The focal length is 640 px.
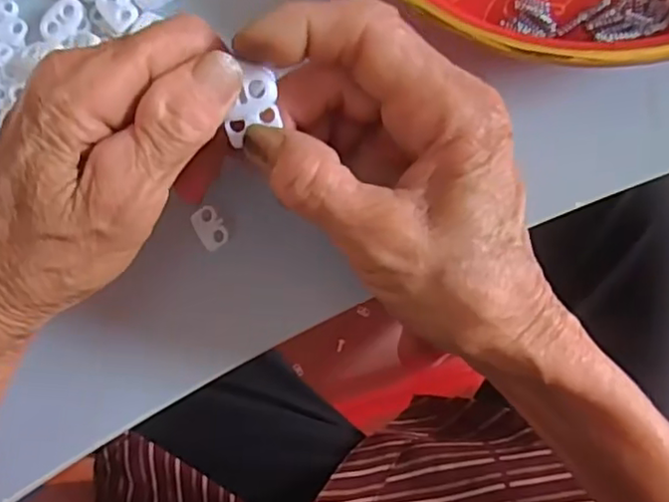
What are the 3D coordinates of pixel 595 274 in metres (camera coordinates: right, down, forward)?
(0.174, 0.017, 0.435)

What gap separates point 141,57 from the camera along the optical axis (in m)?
0.191

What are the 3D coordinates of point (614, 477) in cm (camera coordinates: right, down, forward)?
(10.2, 8.3, 23.2)

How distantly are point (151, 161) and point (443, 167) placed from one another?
0.088 m

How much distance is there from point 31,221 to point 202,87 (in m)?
0.064

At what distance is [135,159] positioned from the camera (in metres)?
0.187

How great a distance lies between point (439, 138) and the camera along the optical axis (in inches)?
7.86

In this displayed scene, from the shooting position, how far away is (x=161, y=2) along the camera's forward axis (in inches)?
10.93

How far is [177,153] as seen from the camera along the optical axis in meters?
0.193

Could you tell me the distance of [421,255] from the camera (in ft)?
0.635

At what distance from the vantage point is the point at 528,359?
20.8 centimetres

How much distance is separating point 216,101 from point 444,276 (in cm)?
8.7

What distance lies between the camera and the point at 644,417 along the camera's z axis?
21.9 cm

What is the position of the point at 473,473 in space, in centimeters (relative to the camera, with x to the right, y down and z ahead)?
(8.9, 14.4, 40.7)

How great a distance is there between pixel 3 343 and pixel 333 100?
134mm

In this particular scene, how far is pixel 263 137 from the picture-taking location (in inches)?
8.12

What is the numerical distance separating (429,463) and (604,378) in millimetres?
224

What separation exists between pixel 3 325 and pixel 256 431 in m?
0.334
